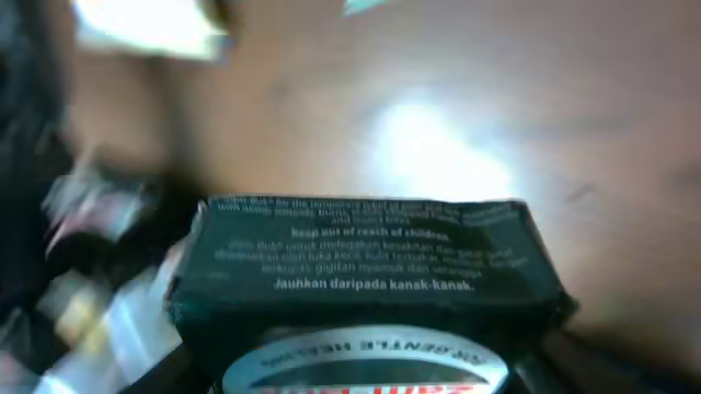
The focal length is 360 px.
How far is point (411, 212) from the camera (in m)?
0.07
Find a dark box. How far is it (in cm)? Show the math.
Location: (362, 257)
Endpoints: (168, 294), (565, 294)
Size in pixels = 565 - 168 = 397 px
Actual size: about 6.3 cm
Distance = focal length * actual size / size in pixels = 360 * 6.3 / 397 = 5.7 cm
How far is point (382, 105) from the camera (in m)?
0.30
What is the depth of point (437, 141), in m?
0.30
